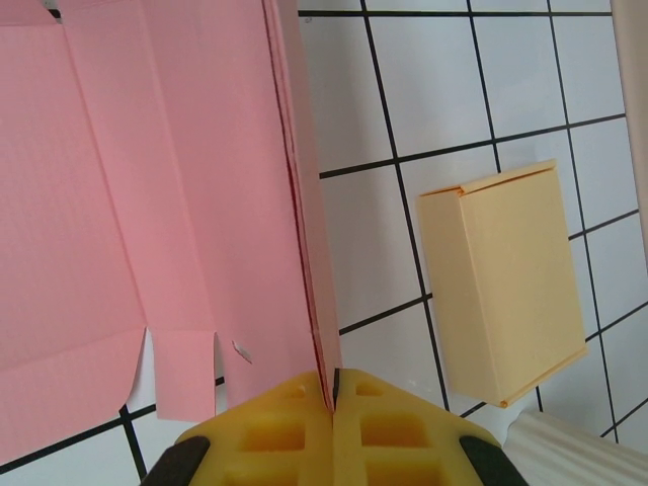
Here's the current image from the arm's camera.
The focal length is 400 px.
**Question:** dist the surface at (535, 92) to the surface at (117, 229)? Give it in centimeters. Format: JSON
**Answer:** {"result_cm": 34.3}

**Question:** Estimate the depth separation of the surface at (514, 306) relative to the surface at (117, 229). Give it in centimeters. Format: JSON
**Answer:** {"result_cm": 7.7}

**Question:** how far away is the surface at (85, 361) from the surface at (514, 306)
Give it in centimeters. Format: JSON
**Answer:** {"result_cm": 25.7}

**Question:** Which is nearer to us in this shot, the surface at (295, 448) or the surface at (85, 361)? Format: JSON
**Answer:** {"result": "surface at (295, 448)"}

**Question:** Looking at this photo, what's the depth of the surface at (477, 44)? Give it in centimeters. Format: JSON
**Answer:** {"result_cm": 31.2}

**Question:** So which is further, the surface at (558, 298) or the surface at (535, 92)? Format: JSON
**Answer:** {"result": "surface at (535, 92)"}

